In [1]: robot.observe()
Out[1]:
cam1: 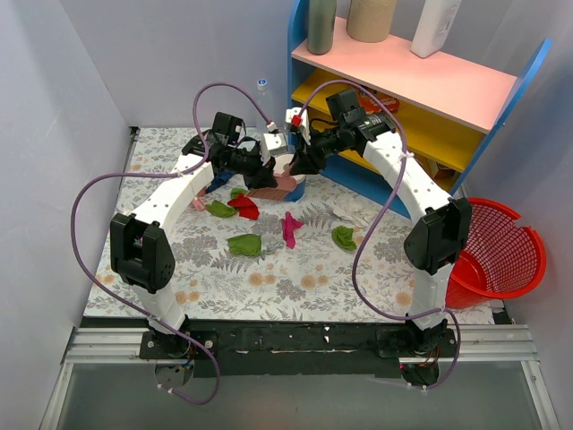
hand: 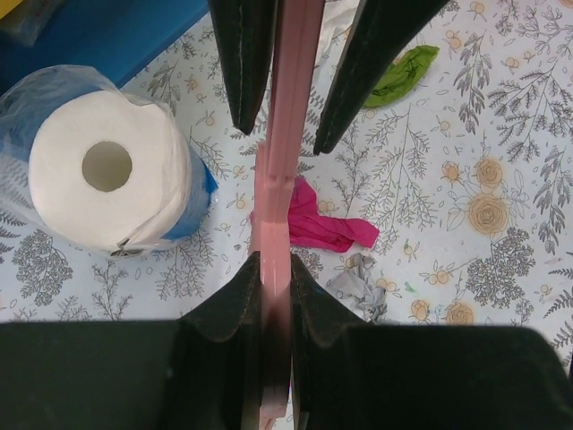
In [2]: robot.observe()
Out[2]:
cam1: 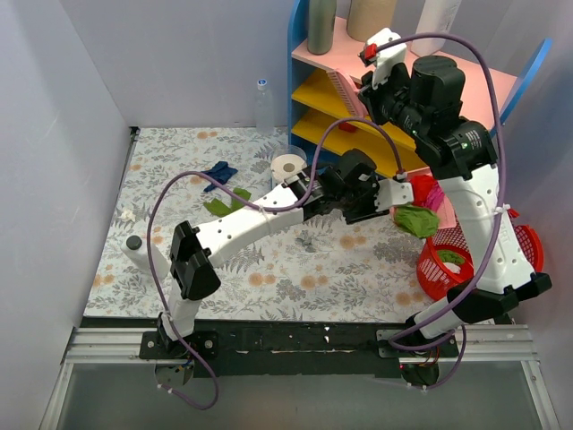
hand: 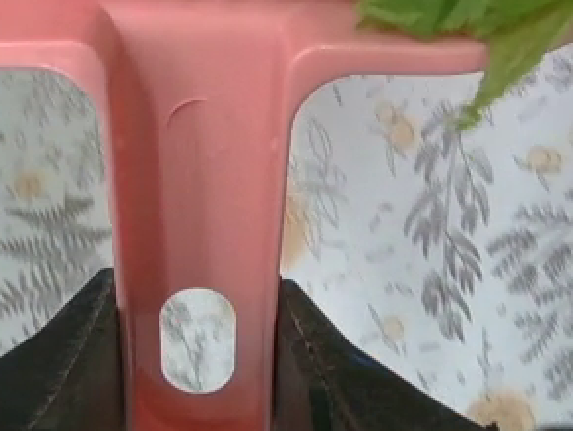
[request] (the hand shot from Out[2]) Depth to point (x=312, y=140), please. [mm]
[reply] Depth: 363 mm.
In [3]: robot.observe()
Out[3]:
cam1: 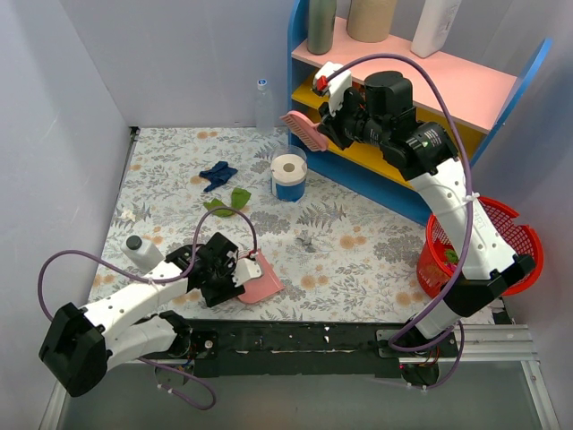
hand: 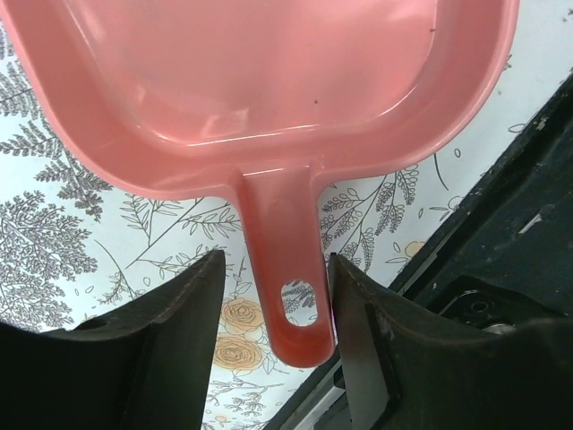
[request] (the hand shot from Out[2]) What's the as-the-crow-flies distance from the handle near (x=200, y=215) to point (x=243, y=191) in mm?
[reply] About 8 mm apart.
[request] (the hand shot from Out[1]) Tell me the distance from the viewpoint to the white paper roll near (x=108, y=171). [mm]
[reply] 241 mm or so.
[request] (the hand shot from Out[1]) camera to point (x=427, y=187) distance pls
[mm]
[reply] Maybe 347 mm.
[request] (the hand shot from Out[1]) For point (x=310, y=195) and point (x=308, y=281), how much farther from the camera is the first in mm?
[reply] Looks like 230 mm.
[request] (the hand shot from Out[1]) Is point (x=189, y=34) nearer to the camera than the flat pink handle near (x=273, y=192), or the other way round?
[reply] Pretty sure it's the flat pink handle near (x=273, y=192).
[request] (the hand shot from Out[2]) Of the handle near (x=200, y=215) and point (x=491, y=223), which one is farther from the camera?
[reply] Point (x=491, y=223) is more distant.
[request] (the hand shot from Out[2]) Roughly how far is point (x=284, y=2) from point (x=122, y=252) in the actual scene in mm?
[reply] Just about 46 mm.
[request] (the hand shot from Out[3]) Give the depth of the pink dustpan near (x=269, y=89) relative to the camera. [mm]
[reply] The depth is 128 mm.
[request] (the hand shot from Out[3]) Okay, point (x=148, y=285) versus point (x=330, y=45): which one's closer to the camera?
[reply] Point (x=330, y=45) is closer.
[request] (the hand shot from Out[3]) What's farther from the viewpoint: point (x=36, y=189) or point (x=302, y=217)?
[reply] Point (x=36, y=189) is the more distant one.
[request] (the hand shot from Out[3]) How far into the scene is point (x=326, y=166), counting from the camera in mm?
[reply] Point (x=326, y=166) sits about 114 mm away.
